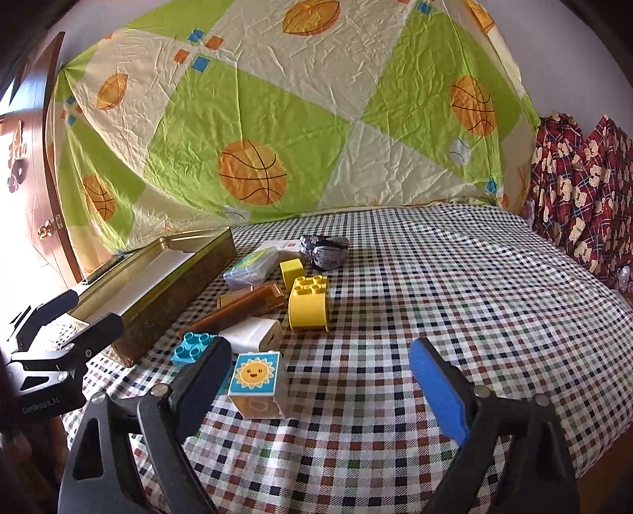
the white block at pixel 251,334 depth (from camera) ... 0.19 m
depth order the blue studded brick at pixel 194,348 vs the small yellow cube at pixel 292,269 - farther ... the small yellow cube
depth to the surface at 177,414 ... 0.06 m
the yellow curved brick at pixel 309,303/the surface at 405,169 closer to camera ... the yellow curved brick at pixel 309,303
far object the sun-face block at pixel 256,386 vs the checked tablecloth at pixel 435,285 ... the checked tablecloth
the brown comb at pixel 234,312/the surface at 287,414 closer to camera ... the surface at 287,414
